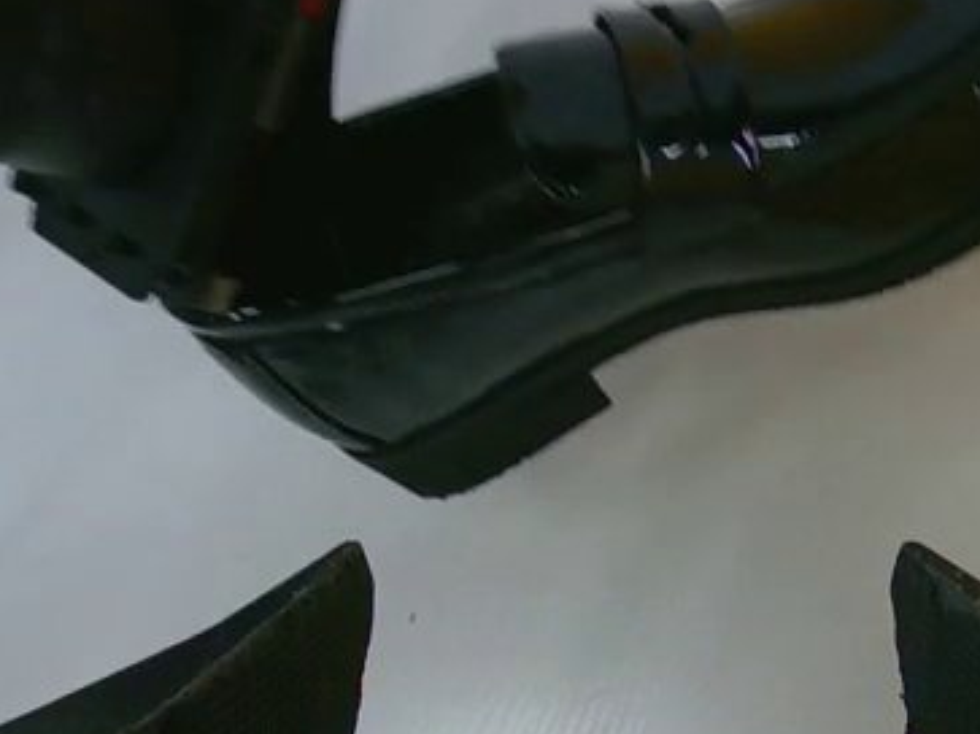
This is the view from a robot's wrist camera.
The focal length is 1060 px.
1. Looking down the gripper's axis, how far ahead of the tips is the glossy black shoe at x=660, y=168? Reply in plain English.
Only counting the approach direction, the glossy black shoe at x=660, y=168 is forward of the fingertip plane by 11.5 centimeters.
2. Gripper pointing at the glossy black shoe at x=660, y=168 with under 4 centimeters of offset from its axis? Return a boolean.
true
